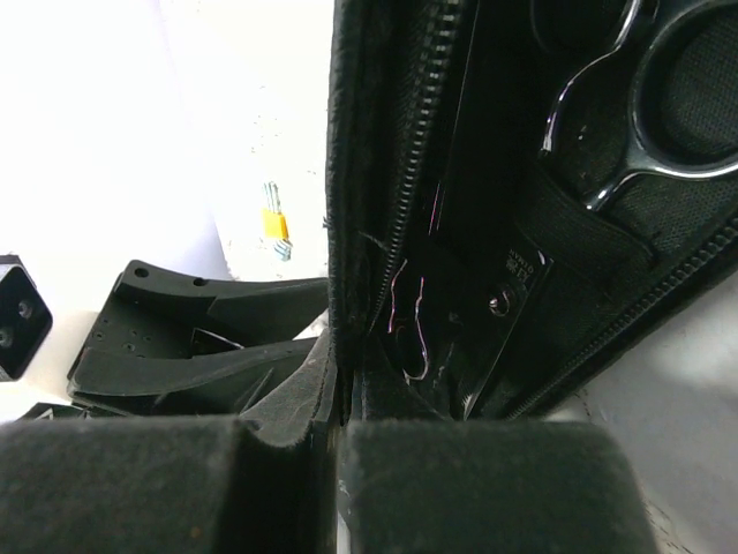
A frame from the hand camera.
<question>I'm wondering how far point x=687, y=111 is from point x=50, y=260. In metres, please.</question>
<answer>0.742m</answer>
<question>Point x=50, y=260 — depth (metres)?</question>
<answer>0.623m</answer>
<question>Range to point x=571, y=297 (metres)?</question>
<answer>0.107m</answer>
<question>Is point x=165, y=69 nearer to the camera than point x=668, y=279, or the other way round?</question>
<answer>point x=668, y=279</answer>
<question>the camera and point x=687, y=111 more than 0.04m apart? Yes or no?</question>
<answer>yes</answer>
